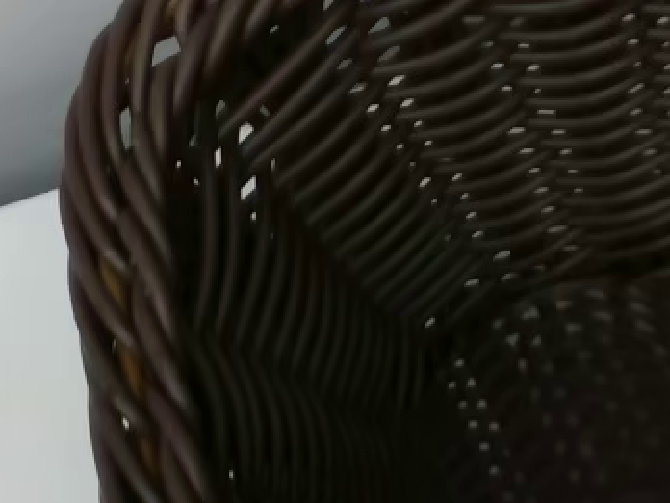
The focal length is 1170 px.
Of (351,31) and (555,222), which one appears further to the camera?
(555,222)

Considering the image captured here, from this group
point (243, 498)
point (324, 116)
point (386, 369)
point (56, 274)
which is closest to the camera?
point (243, 498)

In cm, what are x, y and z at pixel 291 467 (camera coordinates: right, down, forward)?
(-0.7, 3.3, 17.8)

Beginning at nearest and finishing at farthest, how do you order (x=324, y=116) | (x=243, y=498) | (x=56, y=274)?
1. (x=243, y=498)
2. (x=324, y=116)
3. (x=56, y=274)

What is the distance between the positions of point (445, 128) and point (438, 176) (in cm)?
1.1

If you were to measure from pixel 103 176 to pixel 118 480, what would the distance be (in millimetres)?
42

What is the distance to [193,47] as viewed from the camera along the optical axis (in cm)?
16.7

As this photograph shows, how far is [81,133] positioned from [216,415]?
44 mm

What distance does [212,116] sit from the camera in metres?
0.174

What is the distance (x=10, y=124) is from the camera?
290mm

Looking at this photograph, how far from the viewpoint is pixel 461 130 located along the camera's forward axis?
7.82 inches

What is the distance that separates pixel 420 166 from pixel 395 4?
0.036m

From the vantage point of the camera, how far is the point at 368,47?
0.181m

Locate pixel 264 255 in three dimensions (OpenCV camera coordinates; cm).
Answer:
(-1.1, 0.1, 18.3)

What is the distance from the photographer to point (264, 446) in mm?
172

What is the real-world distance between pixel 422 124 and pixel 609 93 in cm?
3.2

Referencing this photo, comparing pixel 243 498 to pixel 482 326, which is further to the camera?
pixel 482 326

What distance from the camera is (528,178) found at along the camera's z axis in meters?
0.213

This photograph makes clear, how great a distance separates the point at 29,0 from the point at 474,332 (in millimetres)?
117

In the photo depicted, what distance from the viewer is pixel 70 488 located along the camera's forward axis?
0.254 m

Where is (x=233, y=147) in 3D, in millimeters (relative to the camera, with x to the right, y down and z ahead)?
(-15, -16, 179)

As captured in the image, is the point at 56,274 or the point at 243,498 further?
the point at 56,274

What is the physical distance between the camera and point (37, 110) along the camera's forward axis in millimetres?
287
